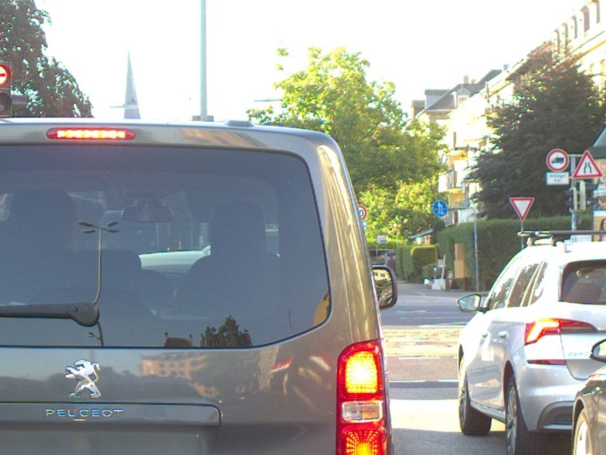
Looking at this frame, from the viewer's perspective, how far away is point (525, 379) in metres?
14.7

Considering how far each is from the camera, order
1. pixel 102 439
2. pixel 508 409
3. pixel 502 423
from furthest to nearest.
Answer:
pixel 502 423, pixel 508 409, pixel 102 439

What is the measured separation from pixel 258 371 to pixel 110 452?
1.60ft

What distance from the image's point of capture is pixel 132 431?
624 cm

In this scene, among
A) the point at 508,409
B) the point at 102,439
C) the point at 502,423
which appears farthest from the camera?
the point at 502,423

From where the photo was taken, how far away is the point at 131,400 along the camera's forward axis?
20.4ft

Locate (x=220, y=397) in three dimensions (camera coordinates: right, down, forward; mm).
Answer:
(-239, 485, 6251)

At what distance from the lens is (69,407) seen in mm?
6210

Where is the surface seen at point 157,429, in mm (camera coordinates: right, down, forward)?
(-421, 580, 6266)

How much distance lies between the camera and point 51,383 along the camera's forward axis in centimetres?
622

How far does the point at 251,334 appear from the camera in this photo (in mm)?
6278

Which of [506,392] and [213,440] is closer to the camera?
[213,440]

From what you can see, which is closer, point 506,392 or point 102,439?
point 102,439

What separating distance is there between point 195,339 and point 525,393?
891 centimetres

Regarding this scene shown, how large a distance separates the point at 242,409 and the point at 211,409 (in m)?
0.09

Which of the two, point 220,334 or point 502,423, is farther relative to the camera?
point 502,423

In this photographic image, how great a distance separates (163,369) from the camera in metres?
6.21

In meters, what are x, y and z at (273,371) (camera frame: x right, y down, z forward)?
(-0.08, 0.41, 6.25)

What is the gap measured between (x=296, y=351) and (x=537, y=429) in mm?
8075

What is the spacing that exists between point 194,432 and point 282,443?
0.84 ft

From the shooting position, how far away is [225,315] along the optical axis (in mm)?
6154

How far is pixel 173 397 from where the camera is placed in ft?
20.5

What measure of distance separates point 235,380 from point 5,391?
0.66 m
